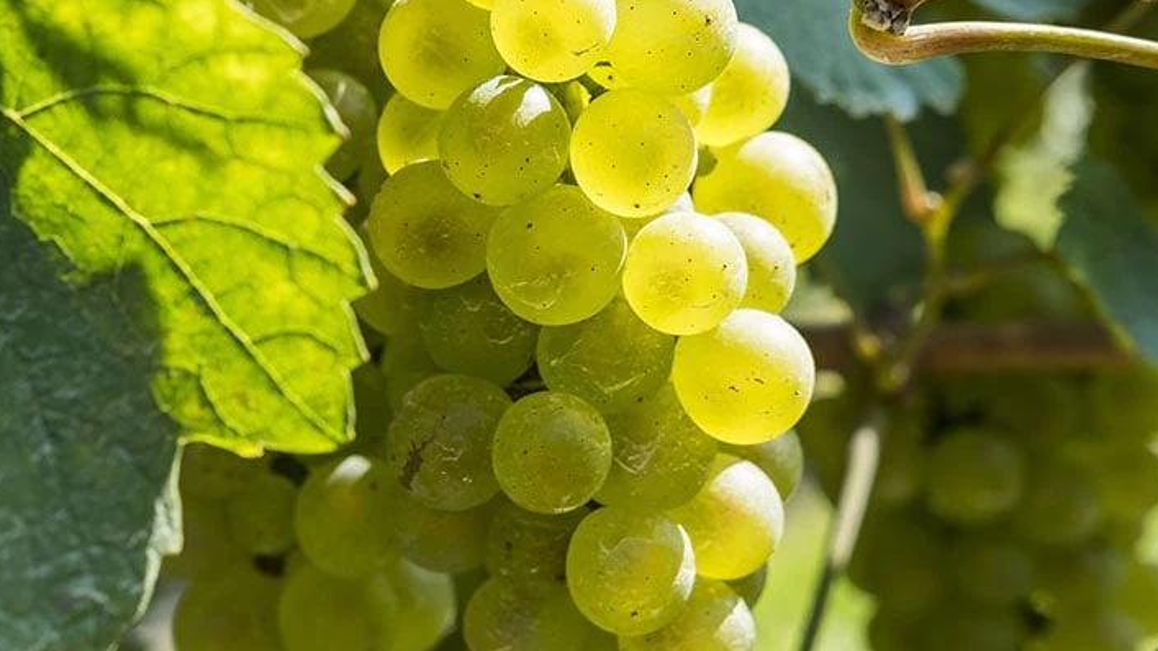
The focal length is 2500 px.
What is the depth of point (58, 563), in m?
0.266
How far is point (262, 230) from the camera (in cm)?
26.9
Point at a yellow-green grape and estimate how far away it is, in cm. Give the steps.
Position in the image: (556, 256)
Opposite edges: (488, 268), (624, 246)
Span in the image = sqrt((624 - 488)**2 + (268 - 246)**2) = 138 px
Actual span ~ 1.5 cm
Depth = focal length * actual span / span in the image = 2500 * 1.5 / 138 = 27.2 cm
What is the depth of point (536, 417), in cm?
27.5
